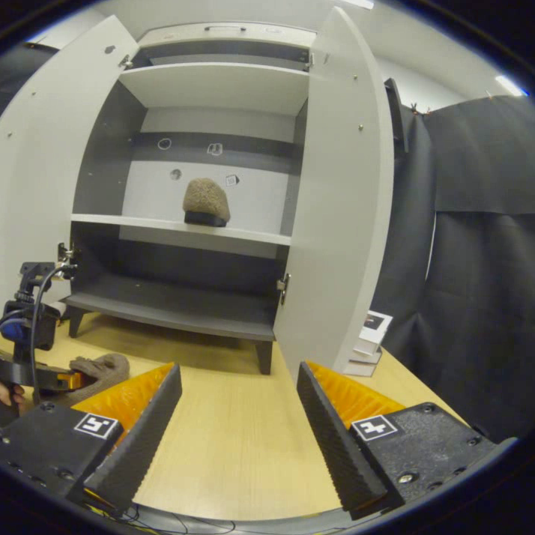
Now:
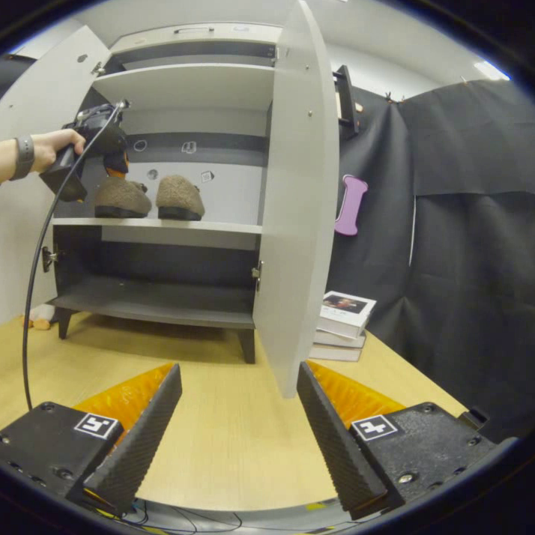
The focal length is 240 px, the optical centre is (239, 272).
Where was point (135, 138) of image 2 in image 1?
[160, 136]
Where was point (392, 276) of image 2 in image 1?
[407, 292]
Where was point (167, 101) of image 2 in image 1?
[195, 101]
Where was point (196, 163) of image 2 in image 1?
[221, 166]
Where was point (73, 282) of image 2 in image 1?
[88, 281]
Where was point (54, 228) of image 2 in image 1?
[72, 224]
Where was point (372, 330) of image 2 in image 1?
[386, 347]
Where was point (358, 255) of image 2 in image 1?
hidden
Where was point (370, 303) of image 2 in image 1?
[387, 319]
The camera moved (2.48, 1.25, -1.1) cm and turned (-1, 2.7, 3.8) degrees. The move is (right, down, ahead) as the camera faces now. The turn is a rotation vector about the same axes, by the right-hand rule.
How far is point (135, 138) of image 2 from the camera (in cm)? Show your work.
Same point in image 1: (160, 136)
Lens distortion: too large to triangulate
Estimated depth ≈ 59.7 cm
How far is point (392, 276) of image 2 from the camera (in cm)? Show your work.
Same point in image 1: (407, 292)
Lens distortion: too large to triangulate
Estimated depth ≈ 96.6 cm
